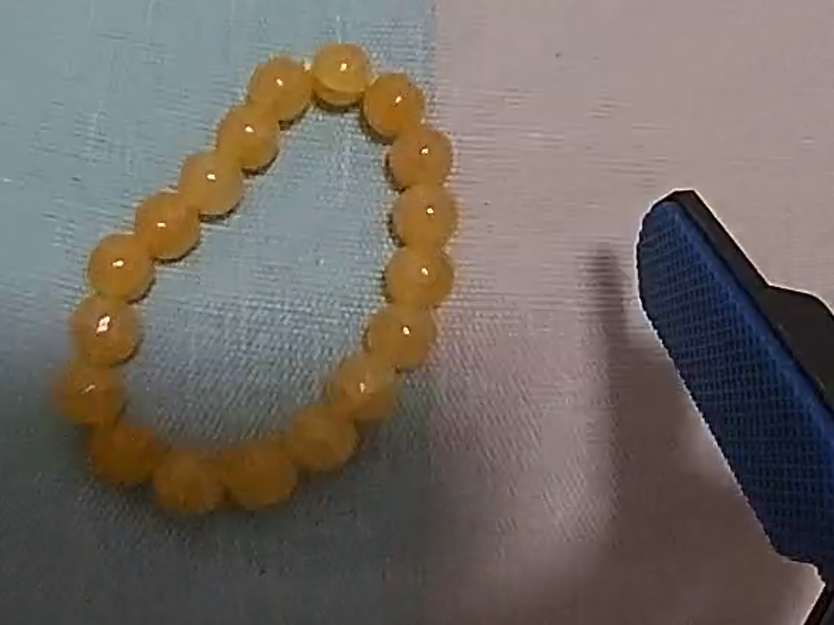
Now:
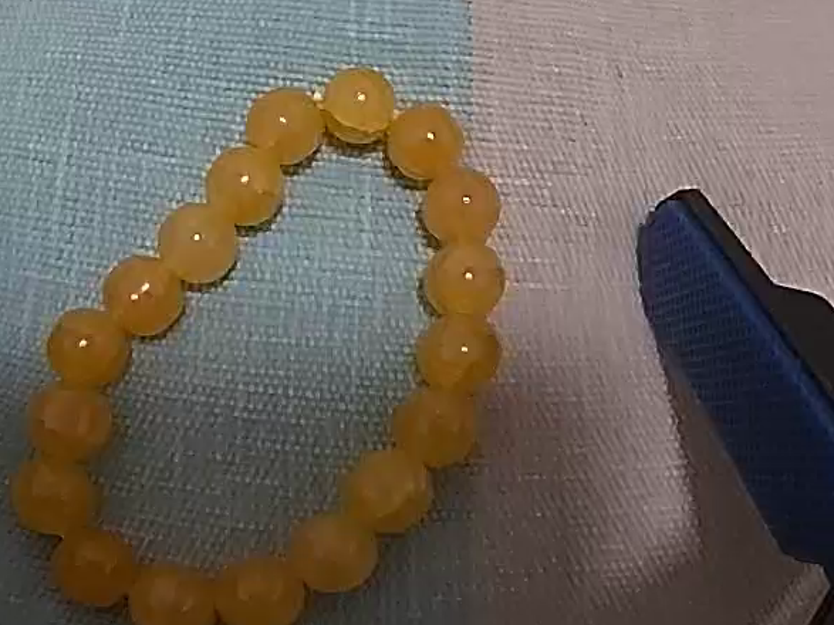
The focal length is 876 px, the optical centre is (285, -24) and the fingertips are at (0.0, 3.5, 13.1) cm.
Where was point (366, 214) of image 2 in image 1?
[344, 163]
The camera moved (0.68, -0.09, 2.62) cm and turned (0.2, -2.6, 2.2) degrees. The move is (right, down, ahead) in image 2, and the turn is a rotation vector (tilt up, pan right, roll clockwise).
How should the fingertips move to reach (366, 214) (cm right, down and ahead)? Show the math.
Match in image 1: (344, 163)
Lens distortion: small
Corrected for the turn = (344, 163) rotated by (-0.2, 2.6, -2.2) degrees = (391, 164)
Shift in y = 164 - 214 = -50 px
Pixels from centre = 164 - (-24) = 188 px
Depth = (focal length * move down - pixels from centre * move ahead) / shift = (876 * (-0.09) - 188 * 2.62) / (-50) = (-78.84 - 492.56) / (-50) = -571.4 / (-50) = 11.4 cm
Right of the camera = (x - centre x) * depth / focal length = (366 - 285) * 11.4 / 876 = 1.1 cm
Down from the camera = (y - centre y) * depth / focal length = (214 - (-24)) * 11.4 / 876 = 3.1 cm
Offset = (right, down, depth) - fingertips = (1.1, 3.1, 11.4) - (0.0, 3.5, 13.1) = (1.1, -0.4, -1.7) cm
Between the fingers? yes
